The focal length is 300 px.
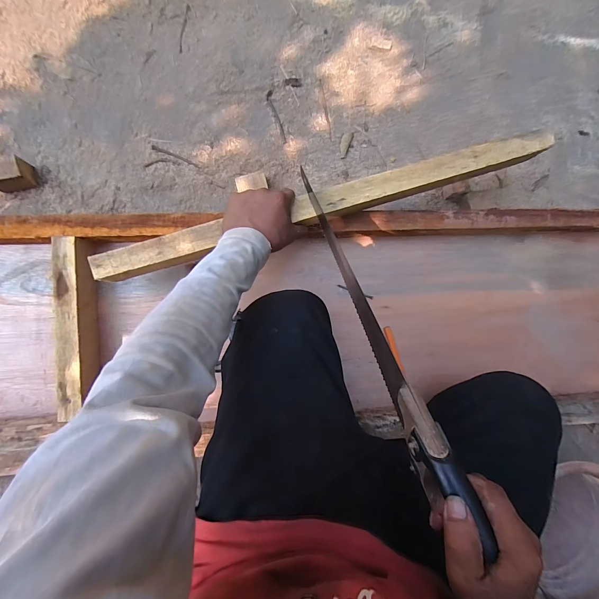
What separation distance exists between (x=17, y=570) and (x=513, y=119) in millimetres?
958

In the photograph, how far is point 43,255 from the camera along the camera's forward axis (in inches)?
20.82

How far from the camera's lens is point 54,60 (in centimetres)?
56.5

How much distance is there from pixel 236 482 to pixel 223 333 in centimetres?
18.0

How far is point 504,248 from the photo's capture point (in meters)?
0.604

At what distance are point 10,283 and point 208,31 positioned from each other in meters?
0.603

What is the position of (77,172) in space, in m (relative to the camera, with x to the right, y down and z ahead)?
(-0.426, -0.243, 0.576)

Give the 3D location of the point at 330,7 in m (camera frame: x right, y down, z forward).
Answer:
(0.065, -0.610, 0.627)

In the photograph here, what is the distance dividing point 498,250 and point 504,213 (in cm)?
8.4

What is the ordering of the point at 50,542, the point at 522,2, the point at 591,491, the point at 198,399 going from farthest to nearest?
the point at 522,2, the point at 591,491, the point at 198,399, the point at 50,542

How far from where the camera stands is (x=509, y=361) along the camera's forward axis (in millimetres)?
610

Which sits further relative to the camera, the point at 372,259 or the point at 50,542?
the point at 372,259

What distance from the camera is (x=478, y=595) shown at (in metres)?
0.232

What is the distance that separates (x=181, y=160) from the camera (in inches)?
23.39

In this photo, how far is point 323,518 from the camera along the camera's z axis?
1.166ft

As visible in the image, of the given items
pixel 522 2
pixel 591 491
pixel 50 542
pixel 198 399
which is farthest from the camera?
pixel 522 2

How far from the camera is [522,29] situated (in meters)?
0.668

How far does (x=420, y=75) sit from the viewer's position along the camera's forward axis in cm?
65.1

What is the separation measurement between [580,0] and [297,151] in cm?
74.3

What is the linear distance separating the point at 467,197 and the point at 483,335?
28.8 centimetres

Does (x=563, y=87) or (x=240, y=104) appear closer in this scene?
(x=240, y=104)

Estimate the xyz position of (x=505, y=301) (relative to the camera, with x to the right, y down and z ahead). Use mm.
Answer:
(422, 5, 616)

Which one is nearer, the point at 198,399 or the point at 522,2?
the point at 198,399
